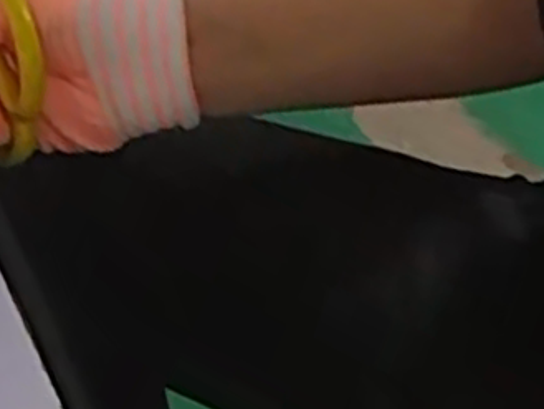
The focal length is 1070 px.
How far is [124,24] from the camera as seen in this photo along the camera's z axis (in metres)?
0.422

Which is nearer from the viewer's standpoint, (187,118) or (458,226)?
(187,118)

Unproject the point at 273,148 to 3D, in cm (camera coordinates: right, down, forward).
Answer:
(0.1, -2.7, 51.6)

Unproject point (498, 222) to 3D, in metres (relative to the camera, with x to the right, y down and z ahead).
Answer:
(0.102, 0.009, 0.491)

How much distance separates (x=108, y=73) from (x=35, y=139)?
5.3 centimetres

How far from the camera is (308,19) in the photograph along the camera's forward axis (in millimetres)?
440

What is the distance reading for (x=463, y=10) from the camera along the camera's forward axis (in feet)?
1.444

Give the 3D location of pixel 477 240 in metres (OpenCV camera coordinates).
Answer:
(0.092, 0.017, 0.486)

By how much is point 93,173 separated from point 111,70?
0.186 ft

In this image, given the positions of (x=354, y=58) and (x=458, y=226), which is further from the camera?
(x=458, y=226)

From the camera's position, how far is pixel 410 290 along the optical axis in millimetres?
480

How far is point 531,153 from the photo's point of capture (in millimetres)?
1379

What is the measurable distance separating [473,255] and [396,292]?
0.038 metres

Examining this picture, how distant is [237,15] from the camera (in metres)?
0.435

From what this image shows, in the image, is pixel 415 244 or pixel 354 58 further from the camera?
pixel 415 244

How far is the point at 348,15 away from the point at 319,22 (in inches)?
0.47

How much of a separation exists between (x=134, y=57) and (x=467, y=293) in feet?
0.589

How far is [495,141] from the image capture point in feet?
4.673

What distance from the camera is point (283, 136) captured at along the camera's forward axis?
1.704 feet

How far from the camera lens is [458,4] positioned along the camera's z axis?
0.441m

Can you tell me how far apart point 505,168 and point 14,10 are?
3.577 ft
